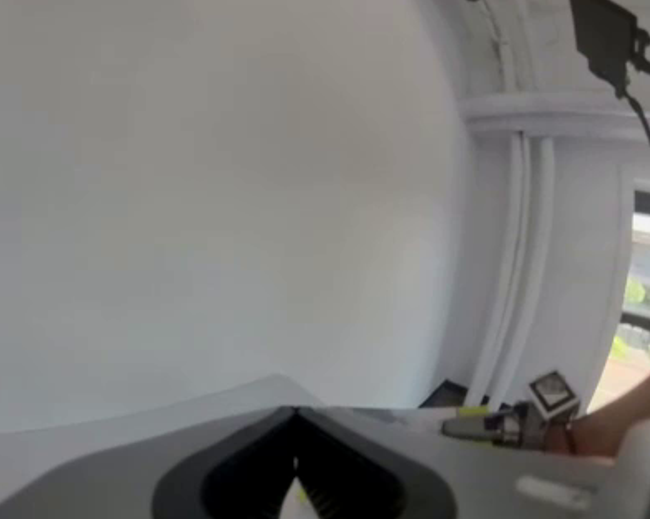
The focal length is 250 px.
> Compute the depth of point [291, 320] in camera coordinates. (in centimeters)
57.5 centimeters
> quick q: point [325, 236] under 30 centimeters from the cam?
no
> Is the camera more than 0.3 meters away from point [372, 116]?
yes
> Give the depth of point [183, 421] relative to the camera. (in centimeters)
36.0 centimeters
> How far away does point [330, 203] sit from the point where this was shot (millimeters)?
614 millimeters
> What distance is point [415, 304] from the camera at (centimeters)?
102.5 centimeters
